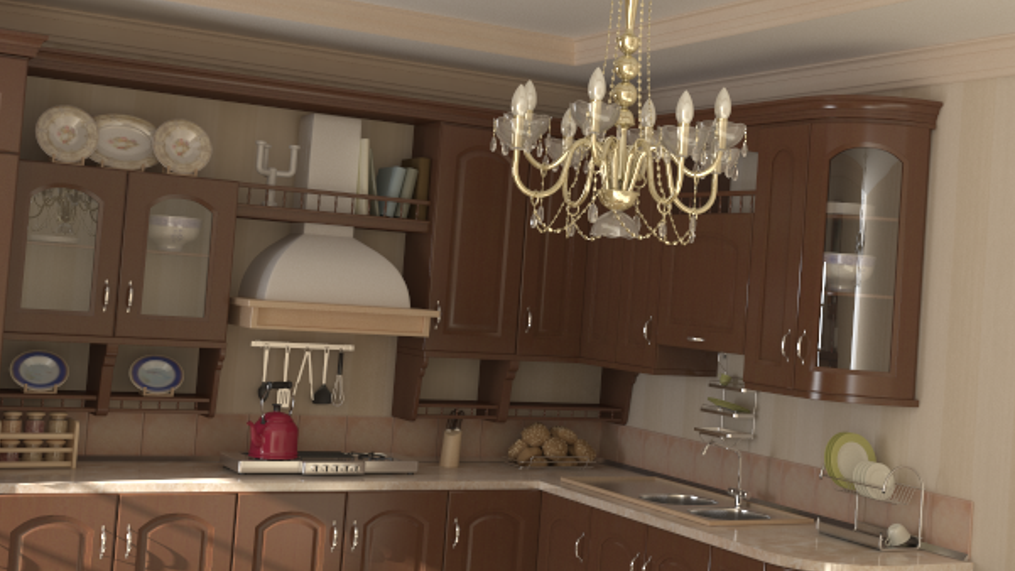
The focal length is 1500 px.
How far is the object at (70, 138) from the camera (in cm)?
538.6
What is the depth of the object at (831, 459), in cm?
509.7
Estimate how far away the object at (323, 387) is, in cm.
606.5
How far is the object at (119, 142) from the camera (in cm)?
554.1
